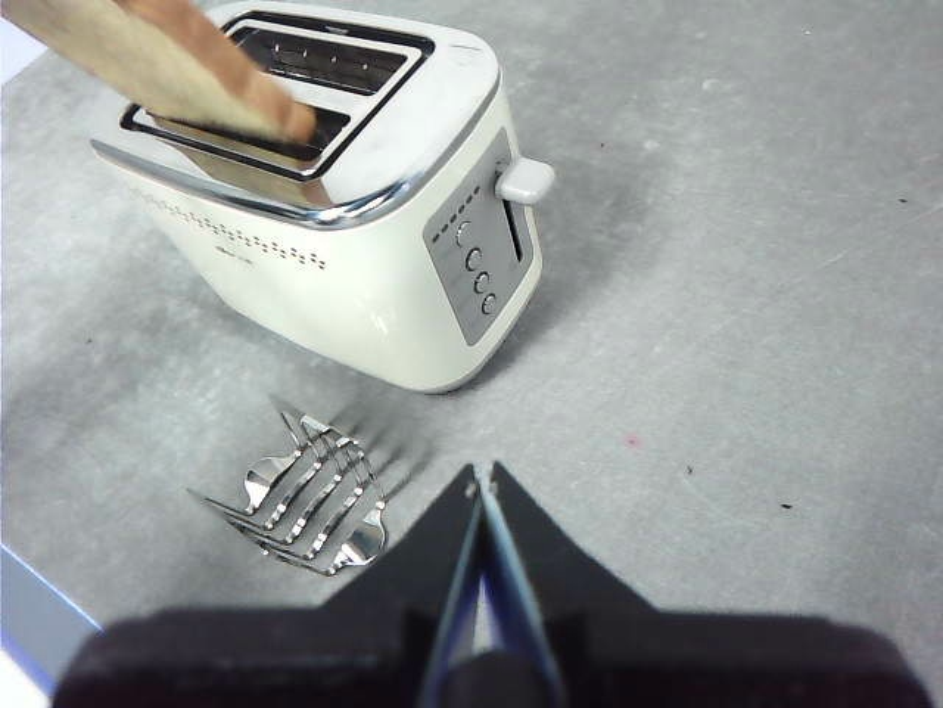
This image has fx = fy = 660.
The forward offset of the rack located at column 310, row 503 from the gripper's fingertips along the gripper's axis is twenty-six centimetres.
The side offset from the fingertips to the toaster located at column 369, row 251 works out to six centimetres to the left.
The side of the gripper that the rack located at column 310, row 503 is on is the left.
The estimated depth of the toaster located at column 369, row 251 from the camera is thirty-two centimetres.
